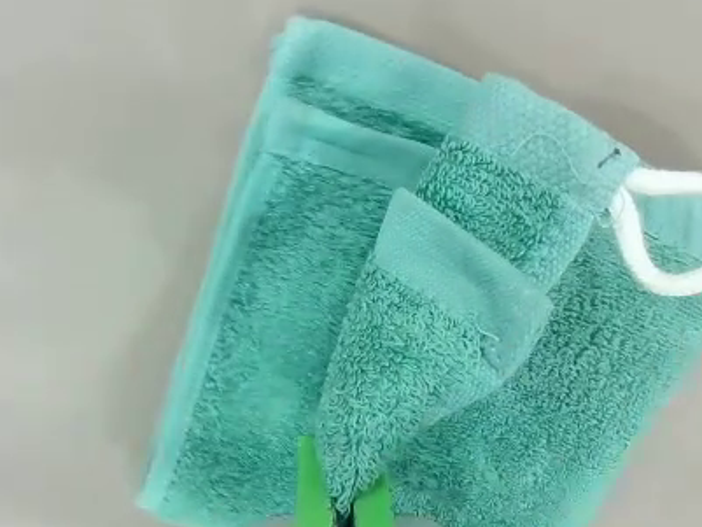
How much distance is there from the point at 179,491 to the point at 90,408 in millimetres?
44

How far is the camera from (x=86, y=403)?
21.1 centimetres

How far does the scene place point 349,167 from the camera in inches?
7.17

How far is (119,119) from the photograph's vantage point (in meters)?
0.181

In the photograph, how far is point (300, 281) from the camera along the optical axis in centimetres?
19.1

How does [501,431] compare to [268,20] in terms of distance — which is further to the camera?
[501,431]

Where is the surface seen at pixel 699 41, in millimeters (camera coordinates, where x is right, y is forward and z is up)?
(118, 186, 77)

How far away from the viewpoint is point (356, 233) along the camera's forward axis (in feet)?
0.610

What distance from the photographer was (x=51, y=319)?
200mm

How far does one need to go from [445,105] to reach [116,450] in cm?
16.7

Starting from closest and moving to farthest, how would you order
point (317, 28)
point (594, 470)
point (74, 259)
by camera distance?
point (317, 28) < point (74, 259) < point (594, 470)

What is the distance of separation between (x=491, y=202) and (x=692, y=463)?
17.5 centimetres

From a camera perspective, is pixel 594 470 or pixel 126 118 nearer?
pixel 126 118

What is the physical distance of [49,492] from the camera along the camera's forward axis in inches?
8.81

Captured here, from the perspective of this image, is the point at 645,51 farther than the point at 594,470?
No

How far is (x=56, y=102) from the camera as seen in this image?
0.581 ft

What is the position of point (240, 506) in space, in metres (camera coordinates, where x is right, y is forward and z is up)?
(-0.038, 0.209, -0.085)

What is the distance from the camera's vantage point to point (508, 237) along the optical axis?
16.7 cm

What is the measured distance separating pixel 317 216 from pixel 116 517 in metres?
0.149

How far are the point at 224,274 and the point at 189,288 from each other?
0.016 m

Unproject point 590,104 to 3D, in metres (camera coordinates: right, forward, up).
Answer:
(0.077, 0.191, 0.052)

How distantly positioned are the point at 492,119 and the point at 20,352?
0.173 metres

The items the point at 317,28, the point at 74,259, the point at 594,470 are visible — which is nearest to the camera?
the point at 317,28
